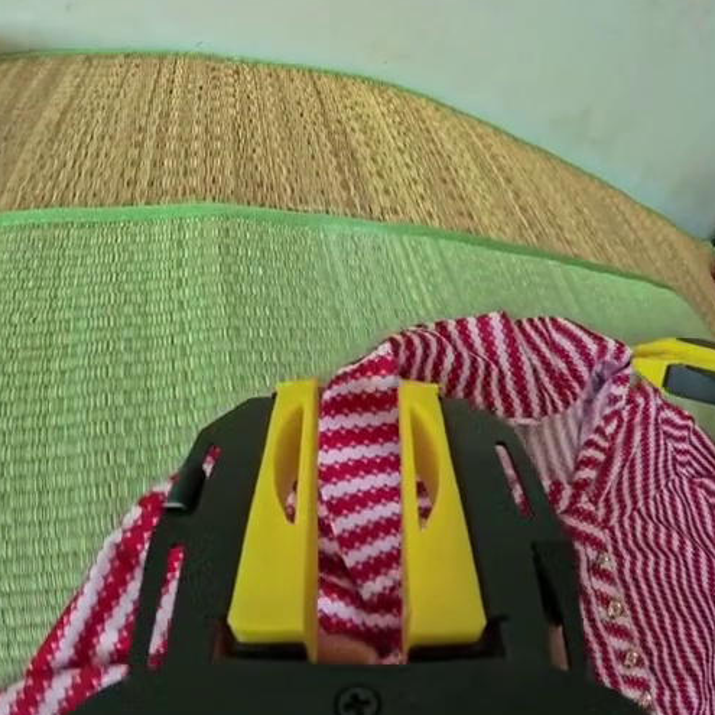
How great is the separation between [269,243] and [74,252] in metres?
0.182

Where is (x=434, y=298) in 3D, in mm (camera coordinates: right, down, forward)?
(82, -65, 431)

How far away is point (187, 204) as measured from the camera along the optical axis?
0.369 m

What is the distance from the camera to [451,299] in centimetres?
44.2

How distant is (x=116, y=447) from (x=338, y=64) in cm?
70.4

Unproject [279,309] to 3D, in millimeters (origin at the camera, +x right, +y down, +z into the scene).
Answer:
(-68, -43, 351)

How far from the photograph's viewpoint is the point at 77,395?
0.825 feet

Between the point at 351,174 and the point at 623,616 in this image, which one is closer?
the point at 623,616

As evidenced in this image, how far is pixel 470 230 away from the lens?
0.533 metres

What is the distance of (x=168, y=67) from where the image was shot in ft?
1.617

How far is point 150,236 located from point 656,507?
660 mm

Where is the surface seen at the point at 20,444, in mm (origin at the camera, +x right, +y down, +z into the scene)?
(-234, 53, 219)

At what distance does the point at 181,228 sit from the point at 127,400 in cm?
17.5

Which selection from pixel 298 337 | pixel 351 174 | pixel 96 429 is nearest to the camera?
pixel 96 429

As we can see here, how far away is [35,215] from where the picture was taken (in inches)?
11.85

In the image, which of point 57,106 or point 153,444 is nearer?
point 153,444

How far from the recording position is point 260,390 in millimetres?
307

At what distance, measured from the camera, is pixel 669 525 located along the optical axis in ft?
1.361

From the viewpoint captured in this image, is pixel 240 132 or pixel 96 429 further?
pixel 240 132

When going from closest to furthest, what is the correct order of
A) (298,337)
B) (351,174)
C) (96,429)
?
(96,429)
(298,337)
(351,174)

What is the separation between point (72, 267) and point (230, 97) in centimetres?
35.5

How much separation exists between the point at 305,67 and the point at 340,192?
352mm

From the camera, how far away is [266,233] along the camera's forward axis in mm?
387
